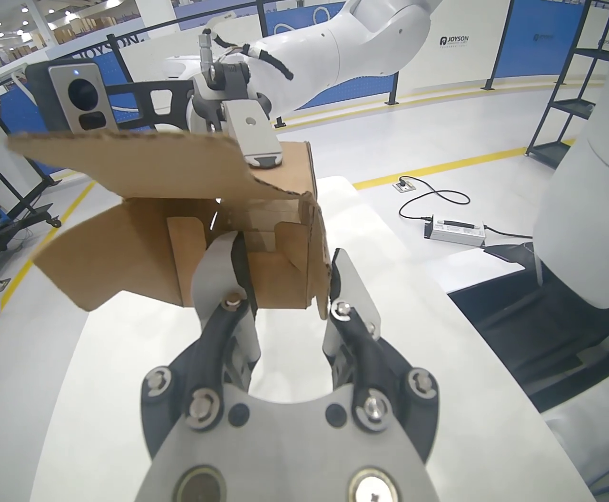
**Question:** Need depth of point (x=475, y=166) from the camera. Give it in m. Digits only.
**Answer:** 1.648

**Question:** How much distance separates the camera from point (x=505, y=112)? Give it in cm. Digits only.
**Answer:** 222.6

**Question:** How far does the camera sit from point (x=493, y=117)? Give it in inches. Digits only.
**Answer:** 86.1

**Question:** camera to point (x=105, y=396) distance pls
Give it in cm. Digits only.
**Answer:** 29.1

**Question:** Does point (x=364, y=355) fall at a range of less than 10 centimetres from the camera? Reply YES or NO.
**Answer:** YES

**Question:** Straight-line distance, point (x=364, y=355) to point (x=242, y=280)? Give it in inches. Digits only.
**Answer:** 2.3

